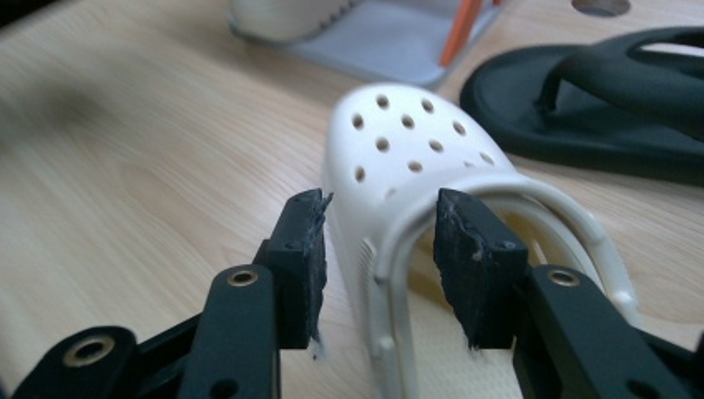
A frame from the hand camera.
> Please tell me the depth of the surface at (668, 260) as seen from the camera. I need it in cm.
19.5 cm.
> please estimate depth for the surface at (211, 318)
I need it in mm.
60 mm.
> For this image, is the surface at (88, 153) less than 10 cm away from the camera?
No.
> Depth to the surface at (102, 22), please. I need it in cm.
41.6 cm.
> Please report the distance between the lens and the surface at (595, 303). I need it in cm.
6.2 cm.
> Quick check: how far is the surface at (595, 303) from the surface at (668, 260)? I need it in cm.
18.7 cm.
